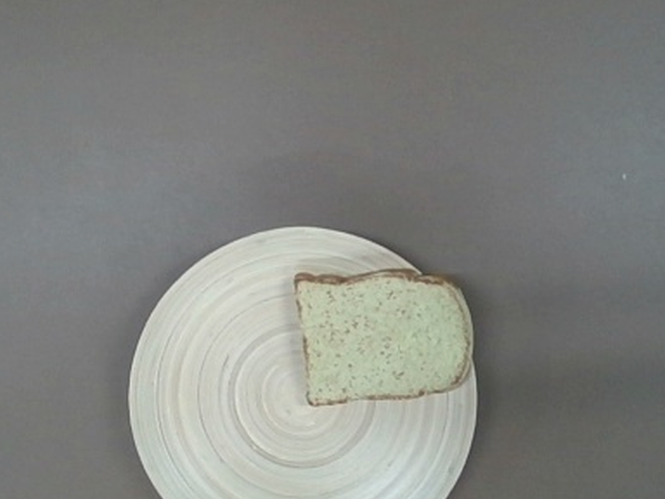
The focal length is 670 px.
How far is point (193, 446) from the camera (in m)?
0.607
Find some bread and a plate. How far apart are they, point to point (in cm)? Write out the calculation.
Bread: pixel (387, 333), depth ≈ 56.6 cm
Plate: pixel (286, 484), depth ≈ 61.4 cm
Gap in the image plane ≈ 16.4 cm
Depth gap = 61.4 - 56.6 = 4.8 cm
Total distance = sqrt(gap in the image plane^2 + depth gap^2) = sqrt(16.4^2 + 4.8^2) = 17.1 cm
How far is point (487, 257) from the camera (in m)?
0.604
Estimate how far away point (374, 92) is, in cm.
59.6
